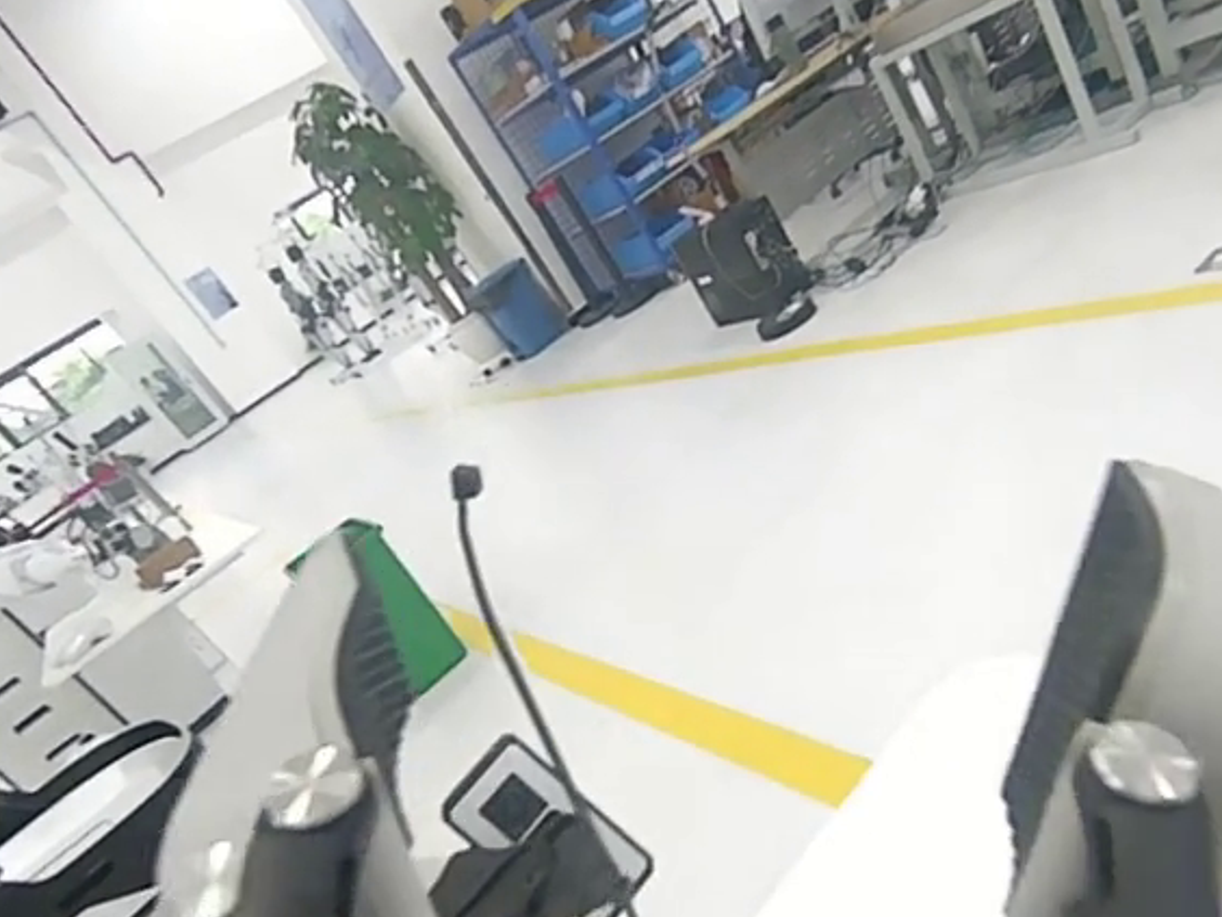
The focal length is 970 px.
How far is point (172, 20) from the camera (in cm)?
653.2
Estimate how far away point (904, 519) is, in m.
2.131
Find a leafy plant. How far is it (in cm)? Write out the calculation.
Pixel: (352, 155)
Endpoints: (297, 107), (456, 254)
Size in the image = sqrt((456 - 297)^2 + (254 - 107)^2) = 217 px
Actual size: about 117.0 cm
Depth = focal length * actual size / size in the image = 970 * 117.0 / 217 = 523.0 cm
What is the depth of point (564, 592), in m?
2.738
